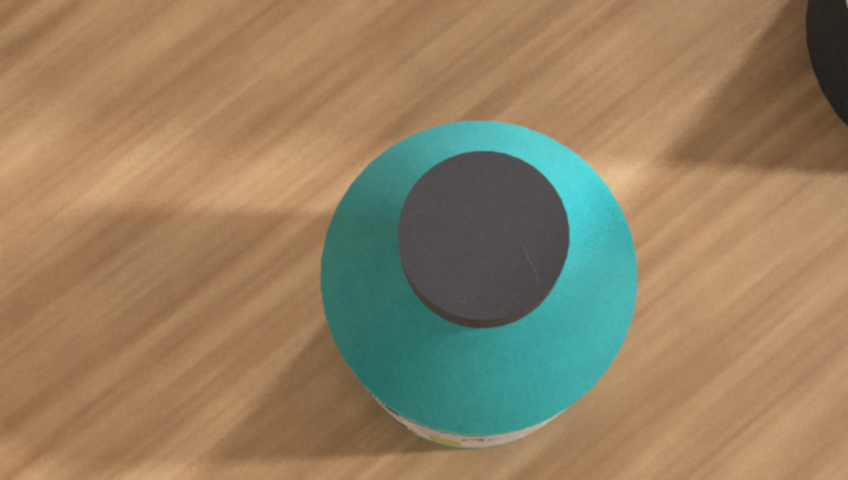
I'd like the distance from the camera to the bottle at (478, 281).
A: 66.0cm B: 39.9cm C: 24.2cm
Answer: C
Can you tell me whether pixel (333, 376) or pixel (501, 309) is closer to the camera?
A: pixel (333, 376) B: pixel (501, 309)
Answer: B
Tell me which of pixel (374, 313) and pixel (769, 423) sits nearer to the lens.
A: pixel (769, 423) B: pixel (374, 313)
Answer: B
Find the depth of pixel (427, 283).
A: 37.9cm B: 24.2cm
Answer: B
